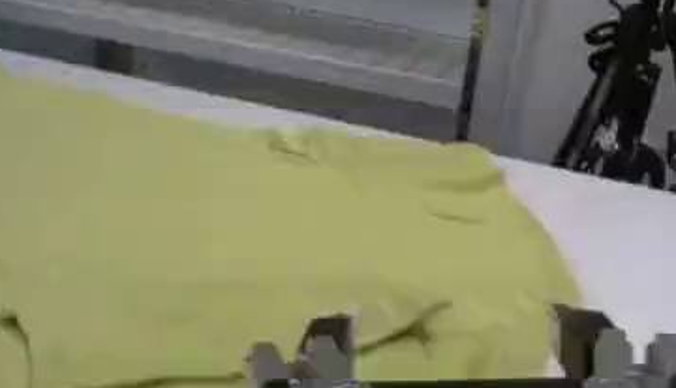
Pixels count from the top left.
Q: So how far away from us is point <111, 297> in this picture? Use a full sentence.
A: From the viewpoint of this photo, point <111, 297> is 0.301 m away.
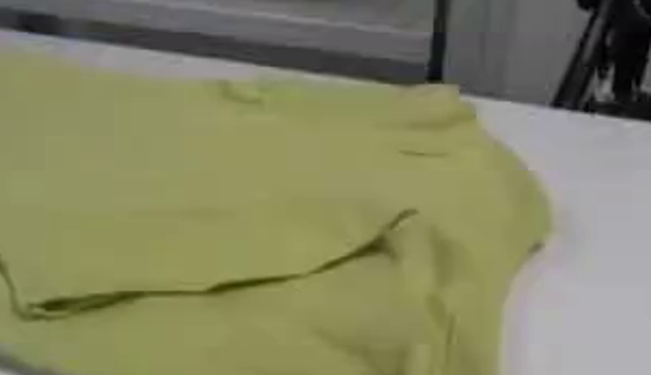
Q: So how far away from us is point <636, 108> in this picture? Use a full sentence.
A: From the viewpoint of this photo, point <636, 108> is 0.974 m away.
